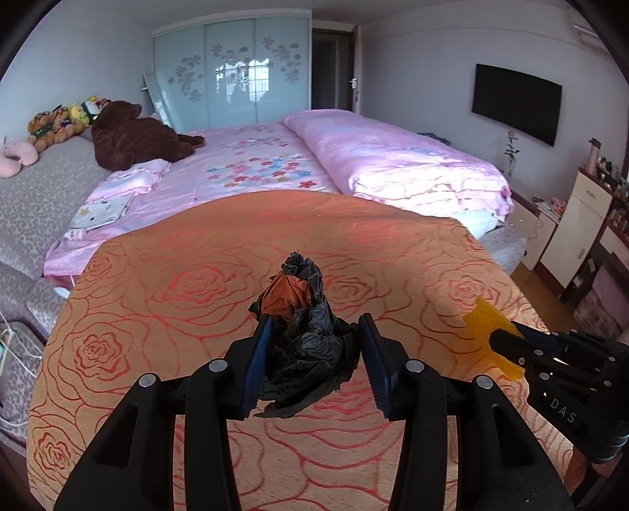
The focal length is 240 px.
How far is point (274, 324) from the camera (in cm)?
10.8
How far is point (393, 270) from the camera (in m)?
0.26
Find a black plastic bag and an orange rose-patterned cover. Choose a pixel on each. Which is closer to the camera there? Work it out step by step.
Black plastic bag: pixel (313, 353), depth ≈ 9.4 cm
Orange rose-patterned cover: pixel (162, 298), depth ≈ 21.3 cm
Depths: 9.4 < 21.3
Closer: black plastic bag
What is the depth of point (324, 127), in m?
1.04
